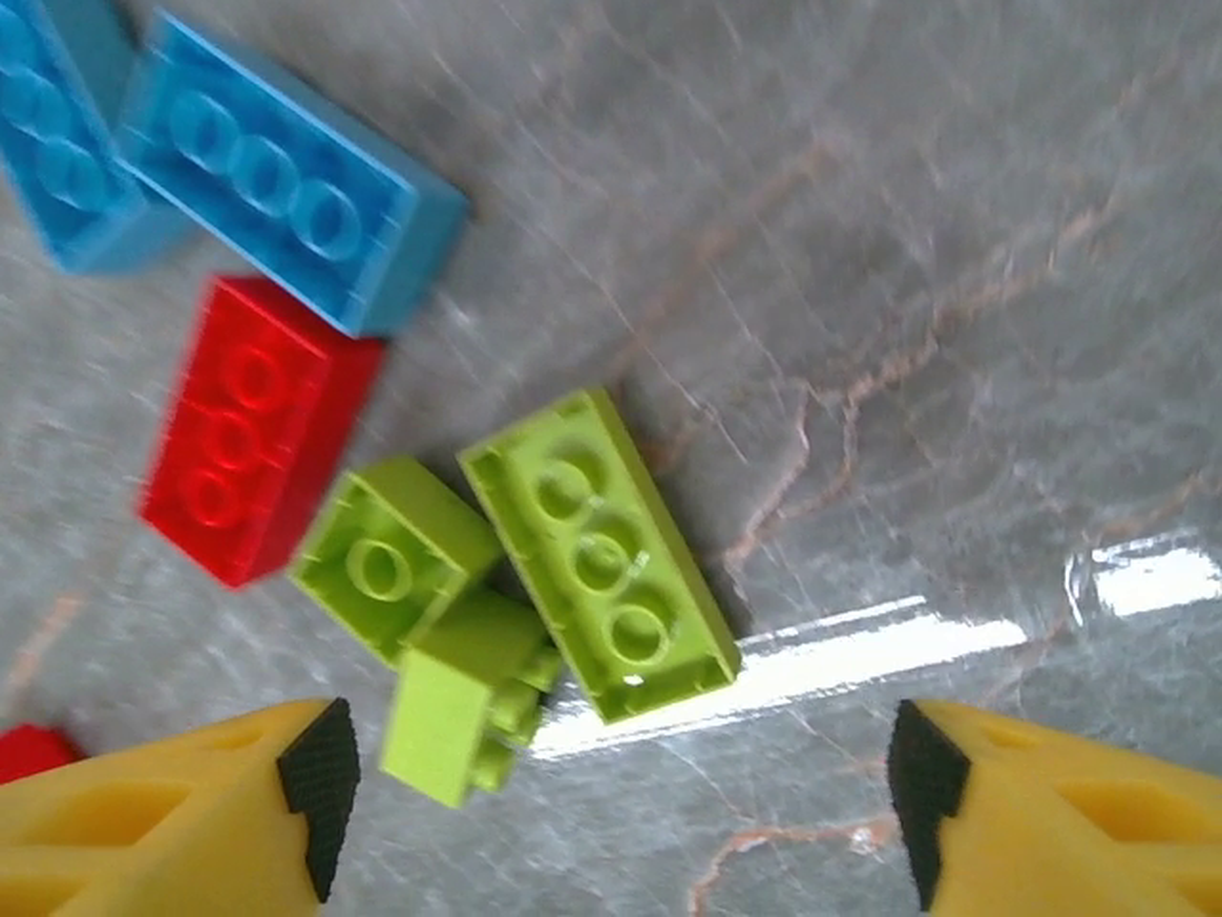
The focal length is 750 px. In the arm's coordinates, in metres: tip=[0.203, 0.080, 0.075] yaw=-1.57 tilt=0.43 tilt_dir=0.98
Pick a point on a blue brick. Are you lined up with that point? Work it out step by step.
Blue brick: pixel (296, 191)
Where the gripper would land: (734, 560)
Offset right in the image ≈ -0.082 m
Offset up in the image ≈ 0.072 m
Image right, in the arm's axes = (cos(yaw), sin(yaw)) = (cos(-1.57), sin(-1.57)) = (0.001, -1.000)
Image up, in the arm's axes = (-sin(yaw), cos(yaw)) = (1.000, 0.001)
Move = offset right × image right + offset up × image up = -0.082 × (0.001, -1.000) + 0.072 × (1.000, 0.001) = (0.072, 0.082) m
Goal = tip + move = (0.203, 0.080) + (0.072, 0.082) = (0.275, 0.162) m
Distance to move = √(0.072² + 0.082²) = 0.109 m
Lined up (within 0.02 m)? 0.109 ≥ 0.02, so no
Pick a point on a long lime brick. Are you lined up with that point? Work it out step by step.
Long lime brick: pixel (596, 554)
Where the gripper would land: (734, 560)
Offset right in the image ≈ -0.025 m
Offset up in the image ≈ 0.001 m
Image right, in the arm's axes = (cos(yaw), sin(yaw)) = (cos(-1.57), sin(-1.57)) = (0.001, -1.000)
Image up, in the arm's axes = (-sin(yaw), cos(yaw)) = (1.000, 0.001)
Move = offset right × image right + offset up × image up = -0.025 × (0.001, -1.000) + 0.001 × (1.000, 0.001) = (0.001, 0.025) m
Goal = tip + move = (0.203, 0.080) + (0.001, 0.025) = (0.204, 0.105) m
Distance to move = √(0.001² + 0.025²) = 0.025 m
Lined up (within 0.02 m)? 0.025 ≥ 0.02, so no
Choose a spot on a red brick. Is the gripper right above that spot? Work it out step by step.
Red brick: pixel (258, 430)
Where the gripper would land: (734, 560)
Offset right in the image ≈ -0.099 m
Offset up in the image ≈ 0.024 m
Image right, in the arm's axes = (cos(yaw), sin(yaw)) = (cos(-1.57), sin(-1.57)) = (0.001, -1.000)
Image up, in the arm's axes = (-sin(yaw), cos(yaw)) = (1.000, 0.001)
Move = offset right × image right + offset up × image up = -0.099 × (0.001, -1.000) + 0.024 × (1.000, 0.001) = (0.024, 0.099) m
Goal = tip + move = (0.203, 0.080) + (0.024, 0.099) = (0.227, 0.179) m
Distance to move = √(0.024² + 0.099²) = 0.102 m
Lined up (within 0.02 m)? 0.102 ≥ 0.02, so no
